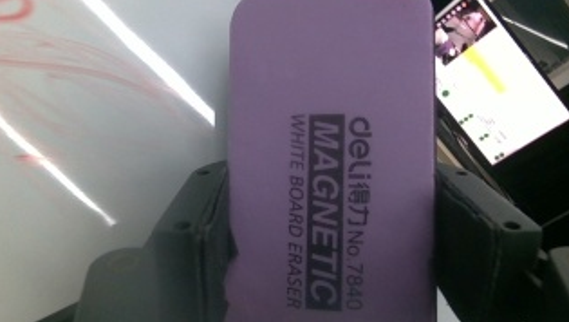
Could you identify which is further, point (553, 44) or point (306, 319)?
point (553, 44)

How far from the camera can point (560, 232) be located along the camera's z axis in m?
1.005

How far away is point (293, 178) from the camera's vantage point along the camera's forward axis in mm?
85

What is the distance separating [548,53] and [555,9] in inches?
14.04

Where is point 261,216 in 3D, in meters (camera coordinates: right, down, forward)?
(-0.005, 0.012, 0.087)

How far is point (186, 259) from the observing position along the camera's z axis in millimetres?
69

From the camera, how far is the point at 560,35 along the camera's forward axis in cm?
333.1

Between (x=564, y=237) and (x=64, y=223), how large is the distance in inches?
48.00

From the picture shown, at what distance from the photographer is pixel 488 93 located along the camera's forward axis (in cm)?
138.9

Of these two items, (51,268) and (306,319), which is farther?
(51,268)

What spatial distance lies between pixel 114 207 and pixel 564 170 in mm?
1859

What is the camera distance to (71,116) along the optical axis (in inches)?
4.28

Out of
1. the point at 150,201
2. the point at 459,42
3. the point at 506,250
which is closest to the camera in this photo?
the point at 506,250

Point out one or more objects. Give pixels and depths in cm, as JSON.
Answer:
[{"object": "purple block eraser", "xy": [329, 147], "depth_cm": 8.4}]

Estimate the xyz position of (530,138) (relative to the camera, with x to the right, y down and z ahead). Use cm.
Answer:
(88.4, -8.1, 138.9)

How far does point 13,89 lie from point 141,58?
34mm

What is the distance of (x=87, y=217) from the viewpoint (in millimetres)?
108

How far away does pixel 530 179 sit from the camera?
1.599m
